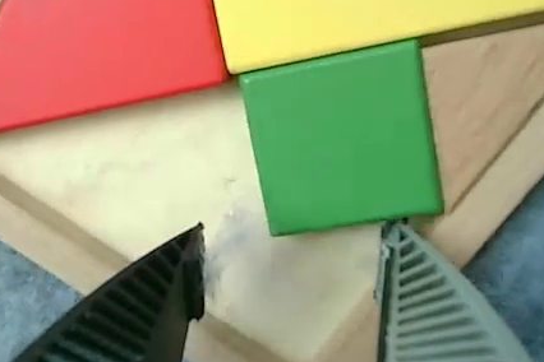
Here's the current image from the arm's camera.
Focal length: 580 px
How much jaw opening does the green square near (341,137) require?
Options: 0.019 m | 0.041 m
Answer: 0.041 m
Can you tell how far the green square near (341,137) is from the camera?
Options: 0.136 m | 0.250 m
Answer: 0.136 m
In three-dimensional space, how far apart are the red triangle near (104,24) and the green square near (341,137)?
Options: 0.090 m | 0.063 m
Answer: 0.063 m
